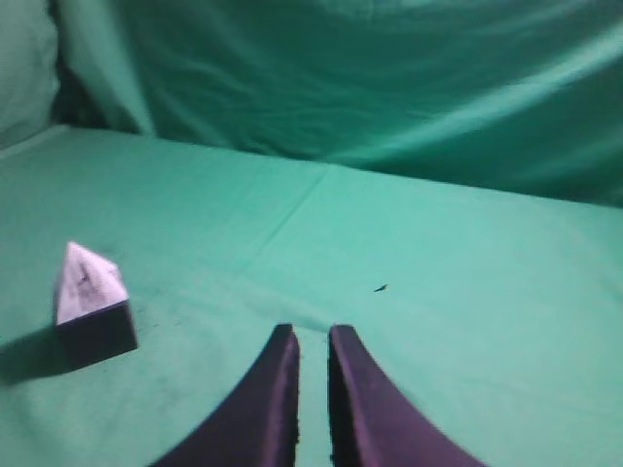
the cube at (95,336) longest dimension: 11 cm
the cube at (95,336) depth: 44 cm
